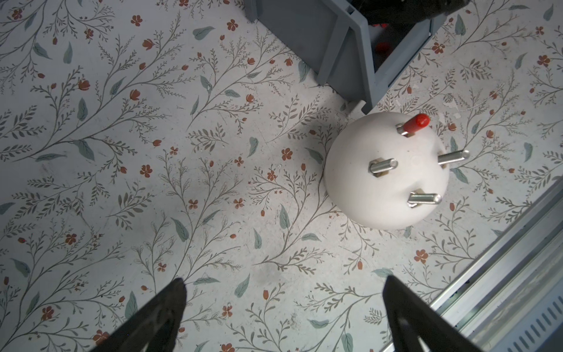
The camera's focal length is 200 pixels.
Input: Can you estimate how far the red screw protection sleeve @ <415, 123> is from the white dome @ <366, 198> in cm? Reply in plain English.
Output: Looks like 6.9 cm.
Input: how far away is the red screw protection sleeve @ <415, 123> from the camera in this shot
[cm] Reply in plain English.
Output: That's 15.4 cm.
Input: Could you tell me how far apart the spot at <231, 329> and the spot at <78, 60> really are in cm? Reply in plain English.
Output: Estimated: 42.0 cm.
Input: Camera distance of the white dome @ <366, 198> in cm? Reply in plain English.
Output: Its depth is about 18.1 cm.
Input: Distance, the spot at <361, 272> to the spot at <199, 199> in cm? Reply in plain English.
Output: They're about 24.3 cm apart.
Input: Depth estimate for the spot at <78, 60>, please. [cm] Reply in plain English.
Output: The depth is 29.0 cm.
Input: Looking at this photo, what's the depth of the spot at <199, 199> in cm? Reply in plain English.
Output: I'd say 27.5 cm.
